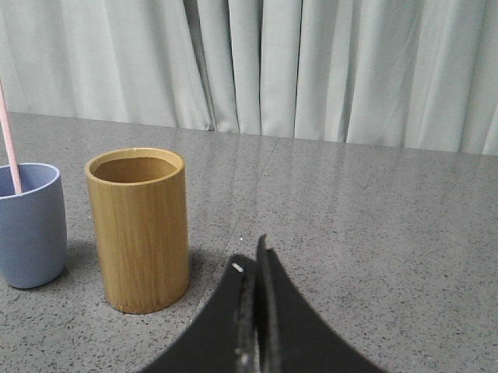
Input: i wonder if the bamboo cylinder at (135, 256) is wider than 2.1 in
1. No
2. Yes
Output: 2
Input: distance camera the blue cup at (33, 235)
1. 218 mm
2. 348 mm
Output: 2
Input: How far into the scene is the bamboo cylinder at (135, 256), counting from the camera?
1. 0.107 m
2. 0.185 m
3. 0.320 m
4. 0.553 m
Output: 3
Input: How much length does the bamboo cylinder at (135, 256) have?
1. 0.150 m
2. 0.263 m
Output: 1
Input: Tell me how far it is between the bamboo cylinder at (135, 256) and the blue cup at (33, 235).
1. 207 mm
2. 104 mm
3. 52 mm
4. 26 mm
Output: 2
